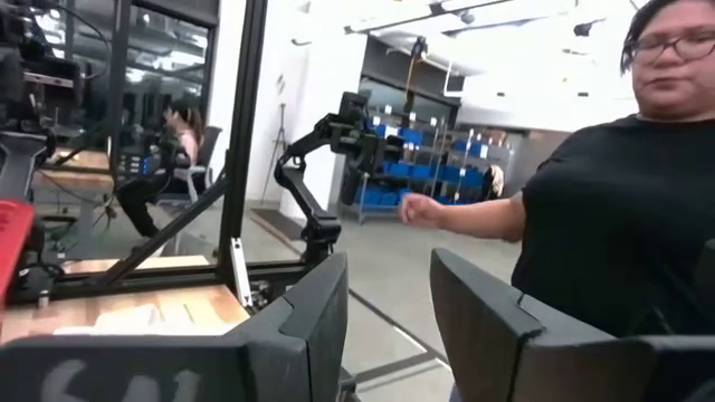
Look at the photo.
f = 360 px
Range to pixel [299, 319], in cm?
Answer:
6.4 centimeters
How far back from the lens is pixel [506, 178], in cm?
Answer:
578.0 centimeters
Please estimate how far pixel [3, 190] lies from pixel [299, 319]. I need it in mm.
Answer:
770 millimeters
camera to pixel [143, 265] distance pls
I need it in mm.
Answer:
822 millimeters
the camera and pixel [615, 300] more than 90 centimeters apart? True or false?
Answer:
false
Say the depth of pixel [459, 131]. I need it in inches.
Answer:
237.5 inches
